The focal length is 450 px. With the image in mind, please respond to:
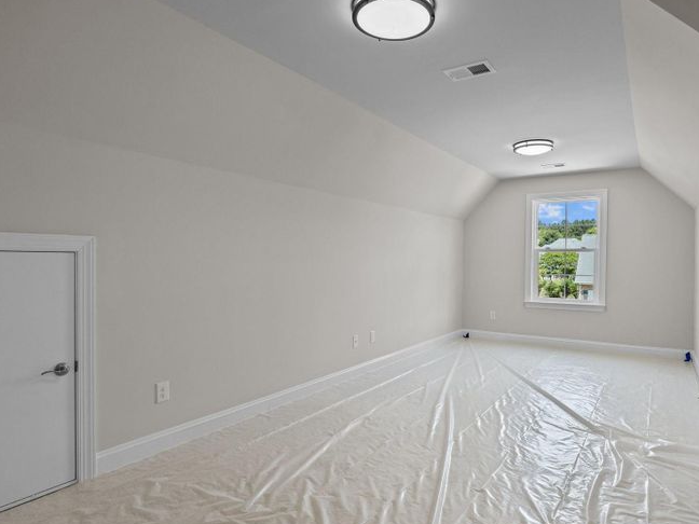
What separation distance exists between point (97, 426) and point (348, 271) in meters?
2.76

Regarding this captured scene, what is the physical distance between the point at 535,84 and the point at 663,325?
441 cm

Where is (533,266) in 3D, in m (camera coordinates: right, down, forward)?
(2.91, 0.08, 6.86)

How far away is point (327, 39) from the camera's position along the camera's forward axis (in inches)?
110

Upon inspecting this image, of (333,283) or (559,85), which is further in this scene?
(333,283)

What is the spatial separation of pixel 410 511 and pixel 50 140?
2842 millimetres

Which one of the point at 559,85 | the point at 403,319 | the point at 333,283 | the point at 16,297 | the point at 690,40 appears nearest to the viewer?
the point at 690,40

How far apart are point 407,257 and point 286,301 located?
7.59 ft

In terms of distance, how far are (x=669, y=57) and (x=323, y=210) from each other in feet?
10.2

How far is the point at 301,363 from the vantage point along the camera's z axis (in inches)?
173

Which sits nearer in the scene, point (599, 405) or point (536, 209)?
point (599, 405)

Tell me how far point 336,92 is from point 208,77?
1.02 meters

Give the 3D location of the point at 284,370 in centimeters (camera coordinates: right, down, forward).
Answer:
(-58, 100, 422)

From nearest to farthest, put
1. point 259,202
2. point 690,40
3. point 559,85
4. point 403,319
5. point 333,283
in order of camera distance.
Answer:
1. point 690,40
2. point 559,85
3. point 259,202
4. point 333,283
5. point 403,319

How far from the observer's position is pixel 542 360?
5618 mm

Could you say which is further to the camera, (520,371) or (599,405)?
(520,371)

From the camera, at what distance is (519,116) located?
4.02 meters

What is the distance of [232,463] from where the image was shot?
3.00m

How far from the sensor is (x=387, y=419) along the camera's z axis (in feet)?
12.1

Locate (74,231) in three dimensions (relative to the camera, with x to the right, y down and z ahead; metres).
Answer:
(-1.59, -0.17, 2.85)

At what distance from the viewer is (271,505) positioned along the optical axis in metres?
2.46

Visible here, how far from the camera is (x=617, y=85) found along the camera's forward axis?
3.24 m

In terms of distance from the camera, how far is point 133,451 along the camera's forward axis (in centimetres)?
308
